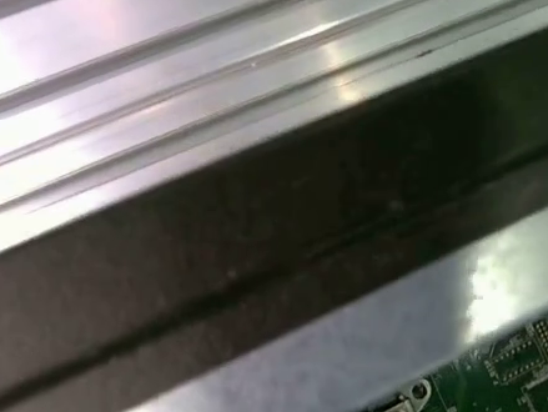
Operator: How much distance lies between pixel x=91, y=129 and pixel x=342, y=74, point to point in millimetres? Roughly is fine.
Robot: 106
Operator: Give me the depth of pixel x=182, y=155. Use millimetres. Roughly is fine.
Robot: 203
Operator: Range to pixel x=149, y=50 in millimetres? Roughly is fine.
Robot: 209
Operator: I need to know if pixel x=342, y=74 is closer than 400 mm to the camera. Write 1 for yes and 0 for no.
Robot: 1
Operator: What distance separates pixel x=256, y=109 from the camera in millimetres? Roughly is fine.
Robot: 209
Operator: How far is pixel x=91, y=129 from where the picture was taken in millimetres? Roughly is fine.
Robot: 203
